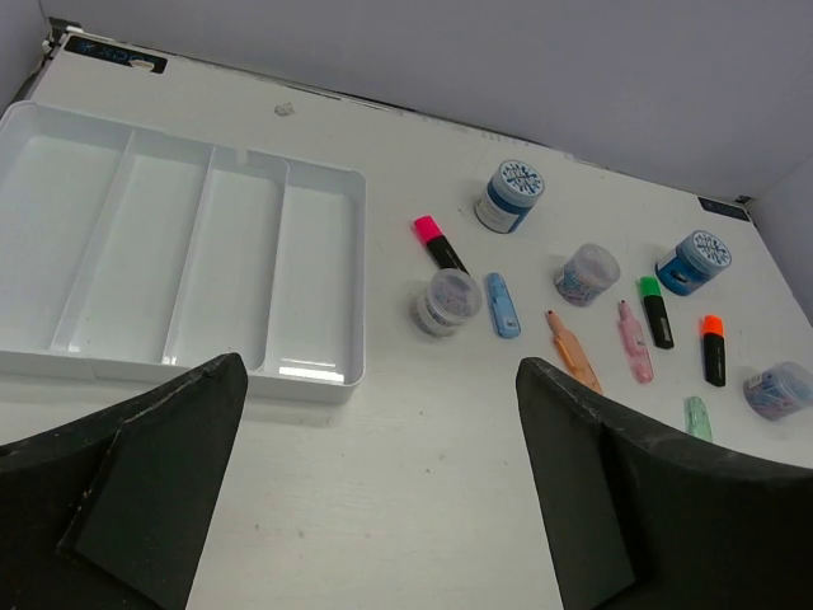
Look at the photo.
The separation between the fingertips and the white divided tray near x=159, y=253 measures 407 millimeters.
